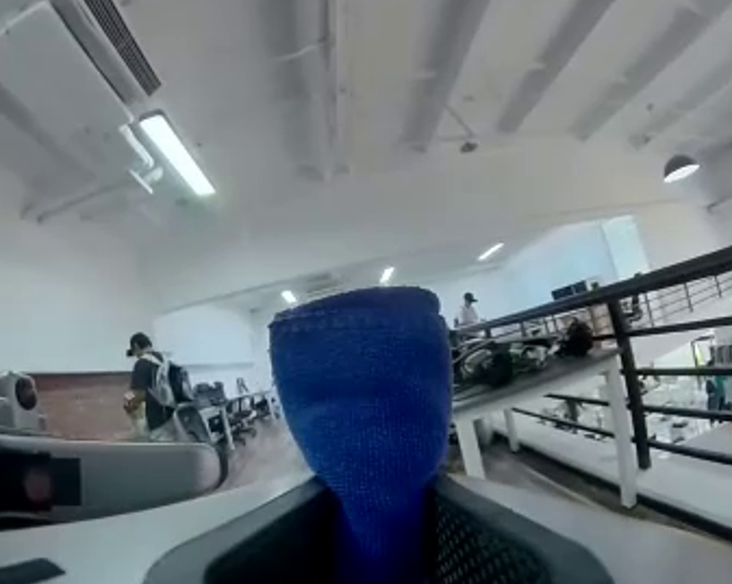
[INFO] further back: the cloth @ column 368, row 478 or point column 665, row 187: point column 665, row 187
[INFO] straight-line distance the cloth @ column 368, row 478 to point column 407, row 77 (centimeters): 385
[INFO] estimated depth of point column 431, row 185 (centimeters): 448
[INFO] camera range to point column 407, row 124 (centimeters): 392
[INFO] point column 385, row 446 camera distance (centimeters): 8
